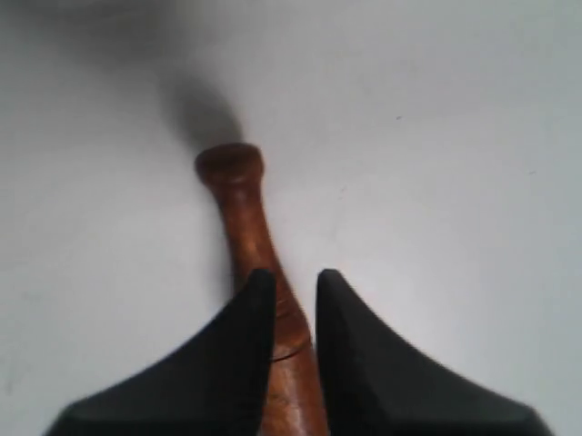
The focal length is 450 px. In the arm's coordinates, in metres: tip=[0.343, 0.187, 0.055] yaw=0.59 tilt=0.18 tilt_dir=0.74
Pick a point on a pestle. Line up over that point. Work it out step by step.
Pestle: pixel (238, 204)
Going straight down, the gripper lands at: (270, 250)
Error right in the picture ≈ -0.011 m
Error up in the picture ≈ 0.018 m
Picture right, in the arm's axes = (cos(yaw), sin(yaw)) = (cos(0.59), sin(0.59)) = (0.831, 0.556)
Picture up, in the arm's axes = (-sin(yaw), cos(yaw)) = (-0.556, 0.831)
Move = error right × picture right + error up × picture up = -0.011 × (0.831, 0.556) + 0.018 × (-0.556, 0.831) = (-0.019, 0.009) m
New position = tip + move = (0.343, 0.187) + (-0.019, 0.009) = (0.324, 0.196) m
Length of the move = √((-0.019)² + 0.009²) = 0.021 m
Lined up already (within 0.02 m)? 0.021 ≥ 0.02, so no
